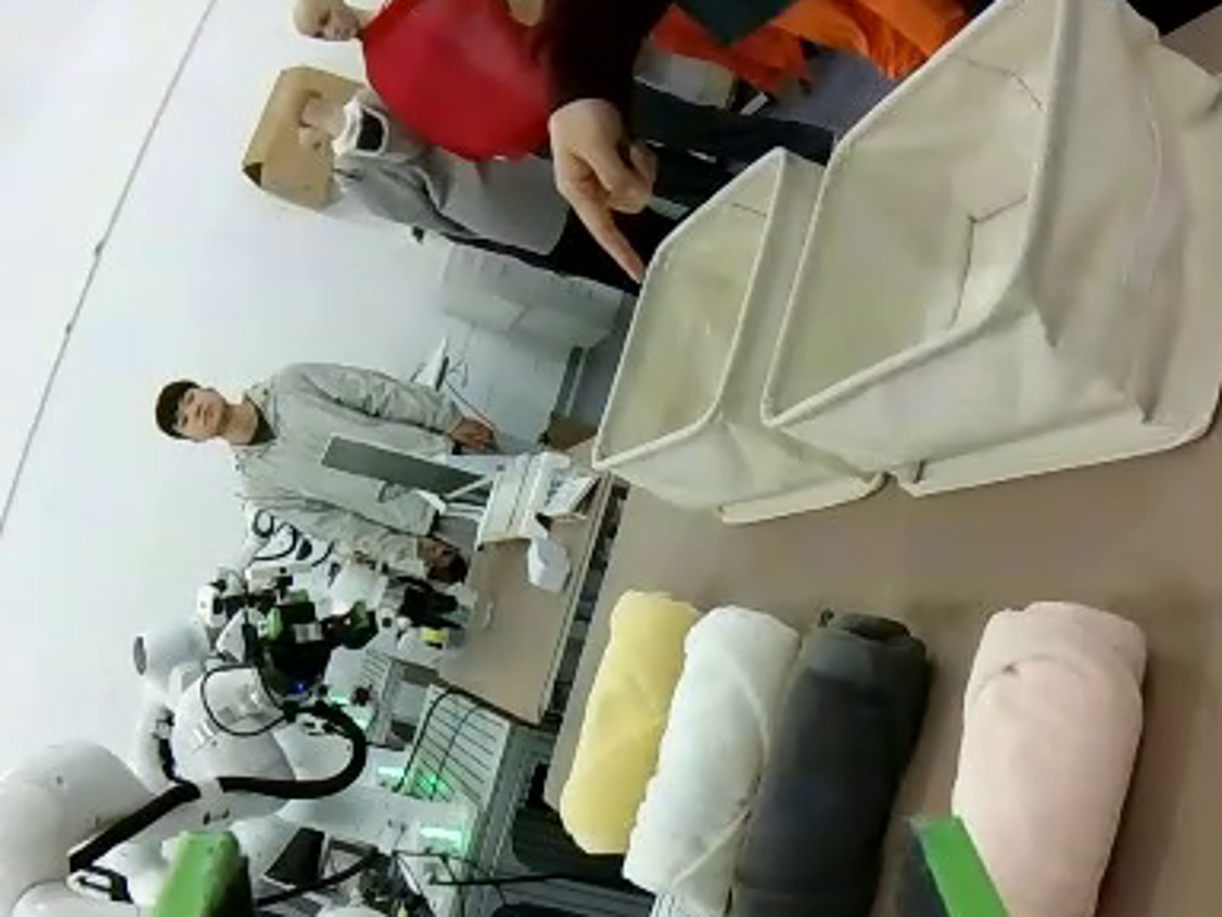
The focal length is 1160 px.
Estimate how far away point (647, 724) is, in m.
0.966
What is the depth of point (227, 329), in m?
4.499
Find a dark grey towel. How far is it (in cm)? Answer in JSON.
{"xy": [854, 708], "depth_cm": 62.9}
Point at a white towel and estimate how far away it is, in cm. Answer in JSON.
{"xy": [692, 819], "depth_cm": 77.1}
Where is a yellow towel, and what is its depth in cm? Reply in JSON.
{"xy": [647, 622], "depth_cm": 98.3}
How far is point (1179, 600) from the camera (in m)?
0.487
